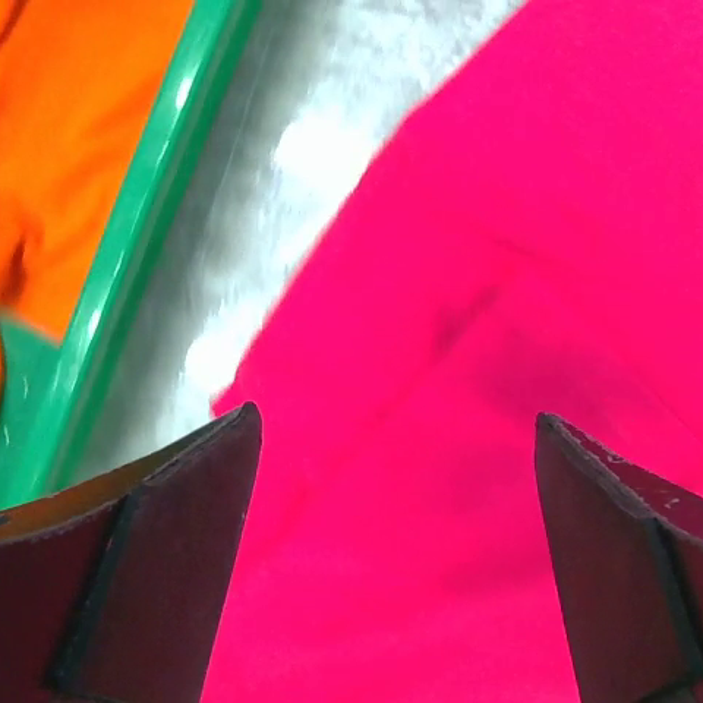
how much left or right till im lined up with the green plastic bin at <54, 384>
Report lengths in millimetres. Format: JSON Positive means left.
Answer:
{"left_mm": 122}
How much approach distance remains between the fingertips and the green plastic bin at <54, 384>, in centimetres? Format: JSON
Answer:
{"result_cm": 3.6}
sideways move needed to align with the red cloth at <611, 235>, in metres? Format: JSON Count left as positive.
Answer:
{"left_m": -0.091}
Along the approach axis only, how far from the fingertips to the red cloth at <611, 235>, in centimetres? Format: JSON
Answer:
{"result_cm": 12.4}
